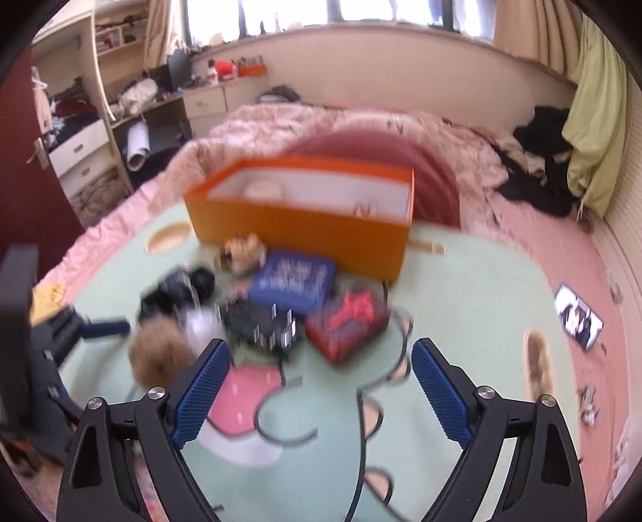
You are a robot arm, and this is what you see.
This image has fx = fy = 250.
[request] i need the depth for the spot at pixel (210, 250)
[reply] 27.2 centimetres
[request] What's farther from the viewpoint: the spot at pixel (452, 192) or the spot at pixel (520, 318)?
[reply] The spot at pixel (452, 192)
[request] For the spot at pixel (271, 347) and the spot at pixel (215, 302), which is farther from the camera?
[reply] The spot at pixel (215, 302)
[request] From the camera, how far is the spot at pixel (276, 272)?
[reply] 21.0 centimetres
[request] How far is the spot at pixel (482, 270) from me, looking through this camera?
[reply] 23.5 centimetres
